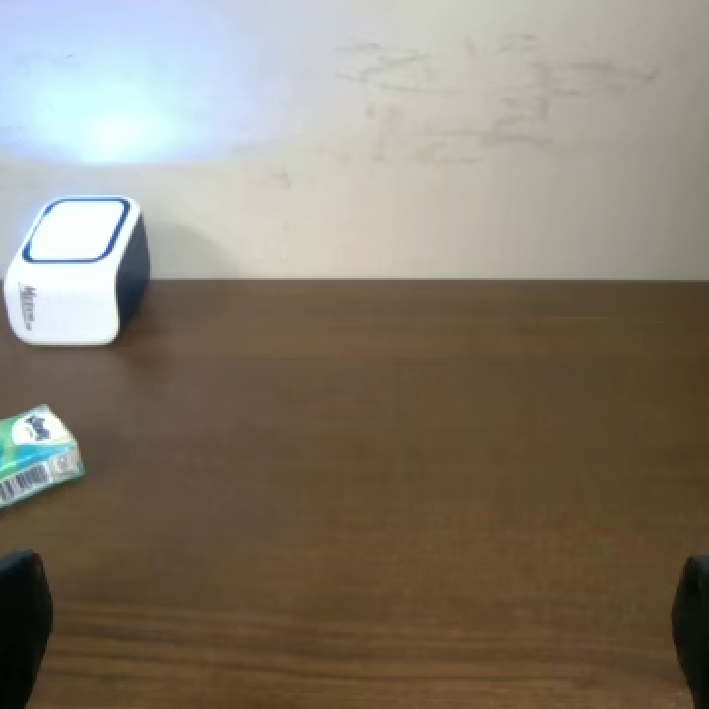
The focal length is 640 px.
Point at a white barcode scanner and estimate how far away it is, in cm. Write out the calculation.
Location: (77, 276)
Edge pixels: (8, 270), (148, 270)
Span in pixels = 148 - 8 = 140 px
Actual span: about 11.3 cm
Depth = focal length * actual span / span in pixels = 640 * 11.3 / 140 = 51.7 cm
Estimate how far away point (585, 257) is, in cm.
61.1
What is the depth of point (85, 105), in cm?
56.2
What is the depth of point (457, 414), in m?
0.426
